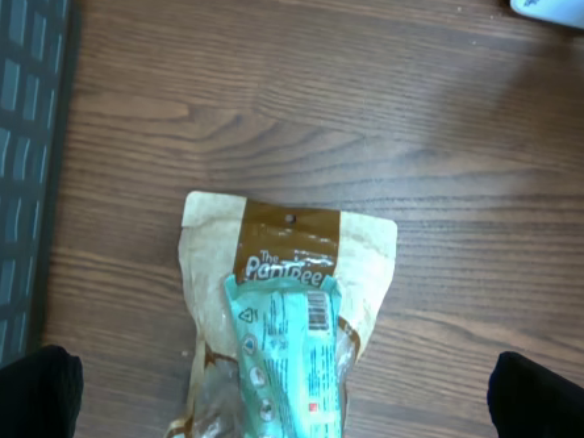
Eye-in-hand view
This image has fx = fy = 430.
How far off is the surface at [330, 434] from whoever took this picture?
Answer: ~261 mm
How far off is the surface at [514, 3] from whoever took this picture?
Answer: ~304 mm
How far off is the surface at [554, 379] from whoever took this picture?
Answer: ~78 mm
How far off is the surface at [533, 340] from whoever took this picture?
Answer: ~316 mm
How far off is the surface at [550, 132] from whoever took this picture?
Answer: ~319 mm
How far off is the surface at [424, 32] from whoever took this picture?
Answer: ~320 mm
